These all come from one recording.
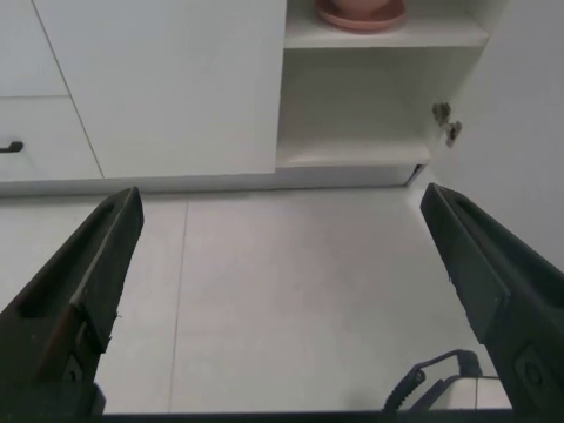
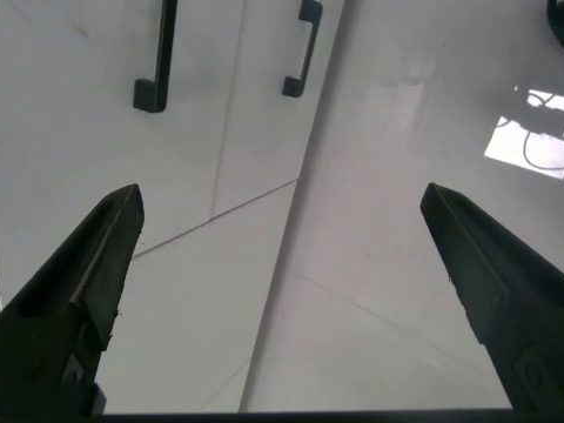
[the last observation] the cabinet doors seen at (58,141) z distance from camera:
246 millimeters
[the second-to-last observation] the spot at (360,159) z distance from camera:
927 millimeters
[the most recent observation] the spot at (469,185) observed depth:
595 millimeters
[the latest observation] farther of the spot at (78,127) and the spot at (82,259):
The spot at (78,127)
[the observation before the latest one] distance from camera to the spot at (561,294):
87 millimeters
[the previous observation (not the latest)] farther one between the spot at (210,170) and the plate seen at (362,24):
The spot at (210,170)
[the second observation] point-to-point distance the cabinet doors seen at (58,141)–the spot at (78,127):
17 millimeters
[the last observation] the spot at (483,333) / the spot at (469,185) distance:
553 millimeters
